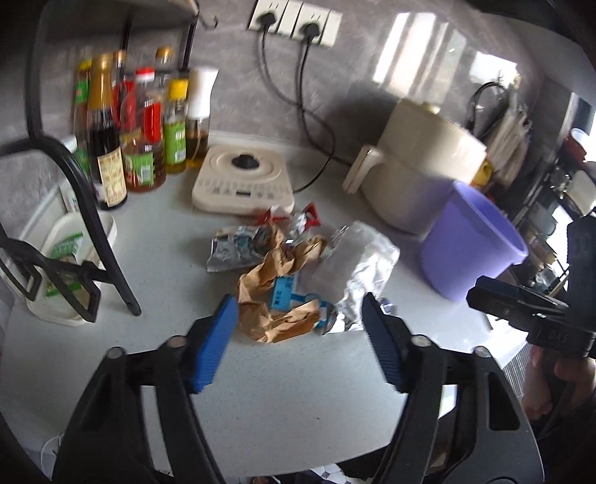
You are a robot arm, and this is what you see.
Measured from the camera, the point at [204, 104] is 35.5 cm away.
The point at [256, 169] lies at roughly 42.3 cm from the camera.
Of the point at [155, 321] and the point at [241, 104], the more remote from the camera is the point at [241, 104].
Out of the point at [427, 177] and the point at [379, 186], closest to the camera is the point at [427, 177].
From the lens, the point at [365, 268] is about 25.3 cm away.
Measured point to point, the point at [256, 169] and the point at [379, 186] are 25.3 cm apart.
